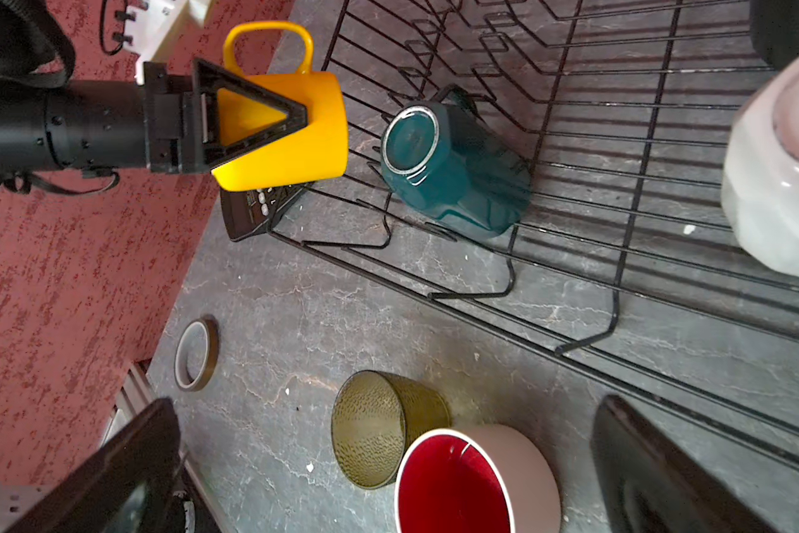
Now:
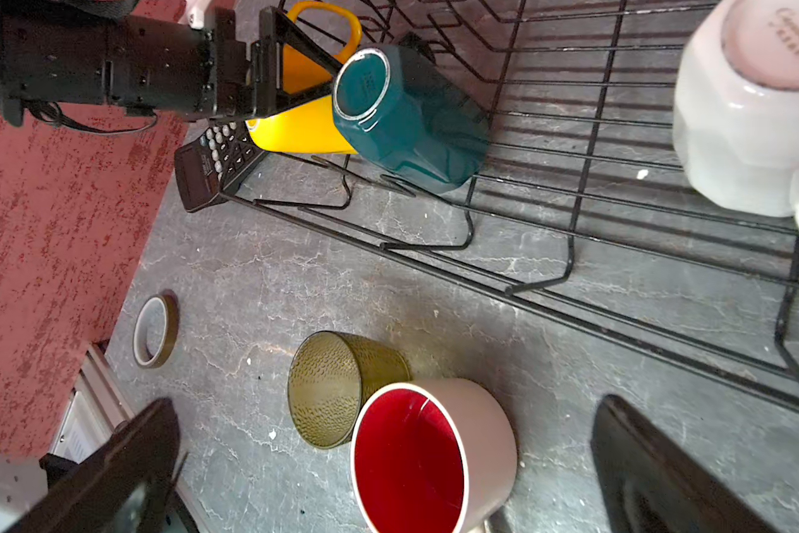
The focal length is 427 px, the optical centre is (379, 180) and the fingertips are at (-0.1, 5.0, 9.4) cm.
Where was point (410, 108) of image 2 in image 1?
[456, 164]
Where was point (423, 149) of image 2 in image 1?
[467, 201]
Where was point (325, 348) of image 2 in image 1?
[367, 386]
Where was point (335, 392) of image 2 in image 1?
[375, 430]
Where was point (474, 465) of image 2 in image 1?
[520, 518]
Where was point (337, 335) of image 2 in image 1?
[380, 375]
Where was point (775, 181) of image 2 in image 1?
out of view
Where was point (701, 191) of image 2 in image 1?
[752, 253]
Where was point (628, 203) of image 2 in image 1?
[674, 260]
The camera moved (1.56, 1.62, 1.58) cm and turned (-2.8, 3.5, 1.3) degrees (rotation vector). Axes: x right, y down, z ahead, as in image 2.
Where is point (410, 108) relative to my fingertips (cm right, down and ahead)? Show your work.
Same point in image 1: (456, 164)
Lens distortion: small, but non-square pixels can throw off triangulation
Depth: about 26.8 cm
Right of the camera: about 2.0 cm
Down from the camera: about -4.3 cm
From the fingertips = (right, down, depth) - fingertips = (2.0, -4.3, 26.8) - (-0.1, 5.0, 9.4) = (2.1, -9.3, 17.4) cm
If I closed now, would that point be between the fingertips? no
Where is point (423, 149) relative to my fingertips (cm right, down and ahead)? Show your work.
Same point in image 1: (467, 201)
Lens distortion: small, but non-square pixels can throw off triangulation
Depth: about 28.8 cm
Right of the camera = (x - centre x) * depth / focal length = (423 - 379) * 28.8 / 427 = 3.0 cm
Down from the camera = (y - centre y) * depth / focal length = (149 - 180) * 28.8 / 427 = -2.1 cm
From the fingertips = (right, down, depth) - fingertips = (3.0, -2.1, 28.8) - (-0.1, 5.0, 9.4) = (3.1, -7.1, 19.4) cm
If I closed now, would that point be between the fingertips? no
